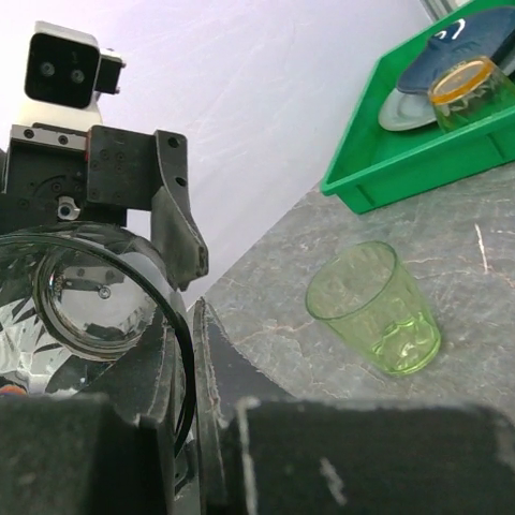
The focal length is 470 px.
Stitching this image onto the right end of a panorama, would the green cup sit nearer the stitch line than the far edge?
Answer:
no
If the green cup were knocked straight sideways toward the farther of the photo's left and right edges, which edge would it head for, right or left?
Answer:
left
